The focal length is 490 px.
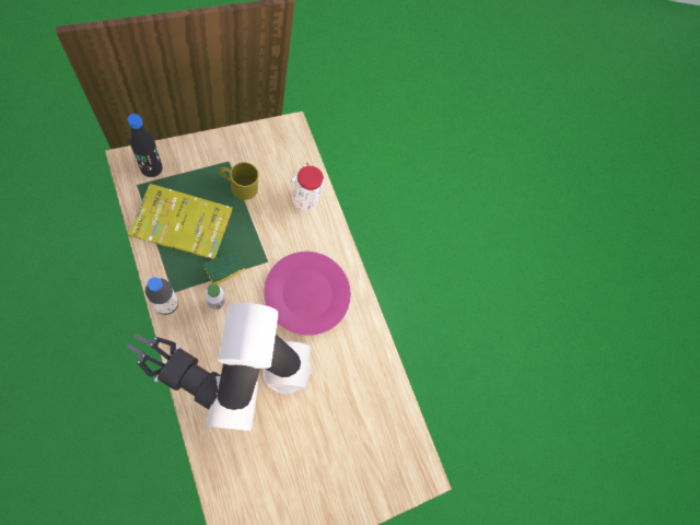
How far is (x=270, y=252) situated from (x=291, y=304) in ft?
0.530

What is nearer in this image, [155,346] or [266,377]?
[155,346]

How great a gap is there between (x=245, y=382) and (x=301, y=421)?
1.251 ft

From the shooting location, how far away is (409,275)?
8.134 ft

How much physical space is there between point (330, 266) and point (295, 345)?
0.298 metres

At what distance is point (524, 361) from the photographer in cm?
245.0

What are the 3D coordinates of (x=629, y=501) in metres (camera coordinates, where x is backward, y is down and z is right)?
(-2.324, 1.123, 1.314)

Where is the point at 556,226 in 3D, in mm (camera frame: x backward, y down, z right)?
(-2750, -198, 1147)

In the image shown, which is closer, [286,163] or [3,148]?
[286,163]

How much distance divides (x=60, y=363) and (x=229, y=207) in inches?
48.01

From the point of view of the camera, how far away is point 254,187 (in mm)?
1370

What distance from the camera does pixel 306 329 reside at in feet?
4.314

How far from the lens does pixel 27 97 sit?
2386 mm

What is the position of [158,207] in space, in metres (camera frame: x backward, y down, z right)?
(-1.345, -0.150, -0.522)

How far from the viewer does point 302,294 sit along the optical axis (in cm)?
135.4

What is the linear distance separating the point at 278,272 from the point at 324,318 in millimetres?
178

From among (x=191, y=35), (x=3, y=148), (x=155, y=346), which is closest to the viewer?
(x=155, y=346)

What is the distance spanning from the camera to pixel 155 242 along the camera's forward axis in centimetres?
131.3

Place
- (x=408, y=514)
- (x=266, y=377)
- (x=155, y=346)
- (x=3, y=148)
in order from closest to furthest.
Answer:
(x=155, y=346) < (x=266, y=377) < (x=408, y=514) < (x=3, y=148)

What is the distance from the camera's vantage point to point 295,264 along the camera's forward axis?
137.2cm

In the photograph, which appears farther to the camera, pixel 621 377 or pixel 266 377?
pixel 621 377

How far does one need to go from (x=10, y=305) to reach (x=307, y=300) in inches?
58.94

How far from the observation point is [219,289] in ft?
3.908
